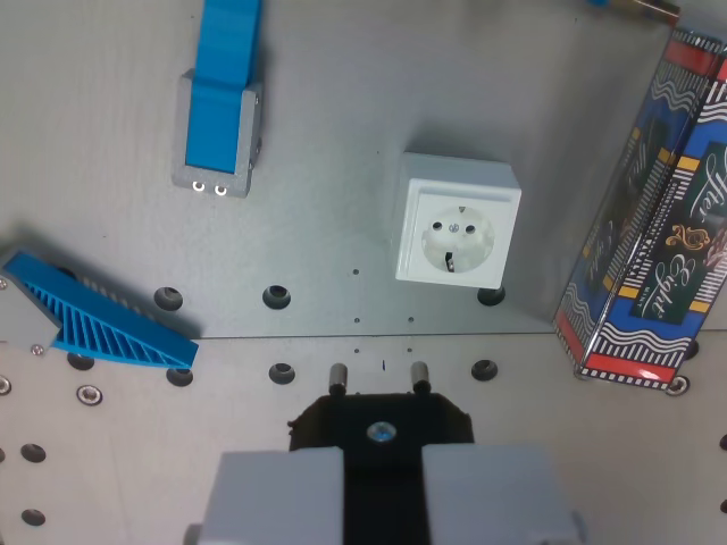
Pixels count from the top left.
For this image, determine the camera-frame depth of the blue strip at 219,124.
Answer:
355 mm
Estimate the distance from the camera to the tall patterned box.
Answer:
363 mm
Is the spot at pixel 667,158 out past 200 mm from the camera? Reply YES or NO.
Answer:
YES
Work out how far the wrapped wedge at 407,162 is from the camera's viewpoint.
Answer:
Not in frame
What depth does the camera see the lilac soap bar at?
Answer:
Can't see any lilac soap bar
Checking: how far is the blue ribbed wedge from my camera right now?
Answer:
417 mm
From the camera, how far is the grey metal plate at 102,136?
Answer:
396 mm
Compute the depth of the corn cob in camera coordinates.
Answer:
Not found
